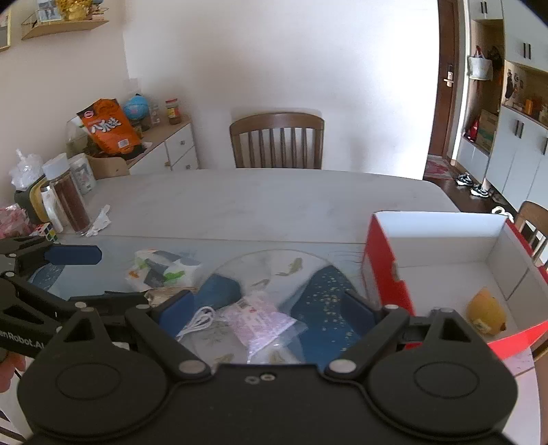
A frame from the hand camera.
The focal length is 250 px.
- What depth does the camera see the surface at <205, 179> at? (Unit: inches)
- Maybe 26.5 in.
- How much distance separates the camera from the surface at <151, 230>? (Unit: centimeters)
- Depth: 50.9 cm.
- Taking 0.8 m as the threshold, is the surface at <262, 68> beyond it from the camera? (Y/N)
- Y
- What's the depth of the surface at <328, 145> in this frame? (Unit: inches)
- 49.5 in or so.
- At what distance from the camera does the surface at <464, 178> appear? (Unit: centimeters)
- Its depth is about 206.5 cm.
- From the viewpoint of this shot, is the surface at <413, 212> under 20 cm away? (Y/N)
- N
